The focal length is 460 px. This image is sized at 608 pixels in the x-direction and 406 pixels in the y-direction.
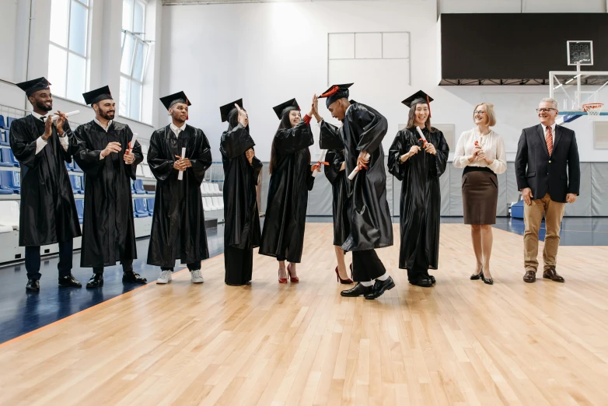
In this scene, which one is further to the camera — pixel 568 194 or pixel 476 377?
pixel 568 194

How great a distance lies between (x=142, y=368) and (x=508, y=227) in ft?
33.4

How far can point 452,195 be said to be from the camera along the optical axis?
50.8 feet

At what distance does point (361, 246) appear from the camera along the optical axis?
316 cm

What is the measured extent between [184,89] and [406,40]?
760 centimetres

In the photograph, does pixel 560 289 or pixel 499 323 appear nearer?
pixel 499 323

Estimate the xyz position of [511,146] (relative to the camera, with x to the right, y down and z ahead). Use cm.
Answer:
(676, -184, 1487)

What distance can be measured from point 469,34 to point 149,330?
45.7 feet

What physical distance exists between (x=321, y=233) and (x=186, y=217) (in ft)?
18.1

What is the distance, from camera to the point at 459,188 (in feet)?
49.5

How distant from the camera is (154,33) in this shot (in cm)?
1512

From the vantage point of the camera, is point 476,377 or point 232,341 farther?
point 232,341

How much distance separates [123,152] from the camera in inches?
162

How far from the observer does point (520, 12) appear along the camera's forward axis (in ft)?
47.1

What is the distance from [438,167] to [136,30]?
13.5m

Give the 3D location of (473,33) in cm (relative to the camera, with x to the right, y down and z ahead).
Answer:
(514, -514, 1380)

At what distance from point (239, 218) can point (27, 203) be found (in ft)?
5.66

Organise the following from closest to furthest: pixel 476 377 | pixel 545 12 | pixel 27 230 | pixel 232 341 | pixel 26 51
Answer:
pixel 476 377
pixel 232 341
pixel 27 230
pixel 26 51
pixel 545 12

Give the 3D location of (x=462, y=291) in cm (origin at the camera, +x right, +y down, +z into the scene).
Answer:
(131, 72, 374)

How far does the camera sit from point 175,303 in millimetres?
3291

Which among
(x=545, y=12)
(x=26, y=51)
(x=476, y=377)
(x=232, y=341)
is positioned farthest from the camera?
(x=545, y=12)

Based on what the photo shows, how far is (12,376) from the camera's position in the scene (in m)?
1.95

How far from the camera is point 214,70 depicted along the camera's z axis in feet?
50.8
